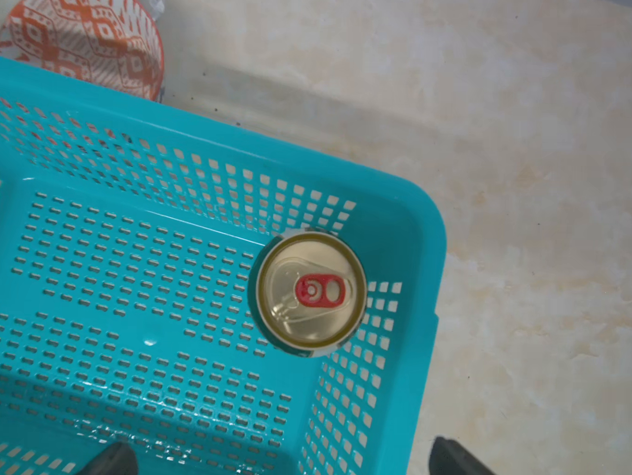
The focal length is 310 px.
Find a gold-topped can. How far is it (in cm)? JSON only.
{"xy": [310, 293], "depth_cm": 15.4}
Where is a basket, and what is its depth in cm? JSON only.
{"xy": [419, 262], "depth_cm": 17.1}
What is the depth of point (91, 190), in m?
0.261
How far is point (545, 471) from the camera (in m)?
0.268
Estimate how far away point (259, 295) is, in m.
0.155
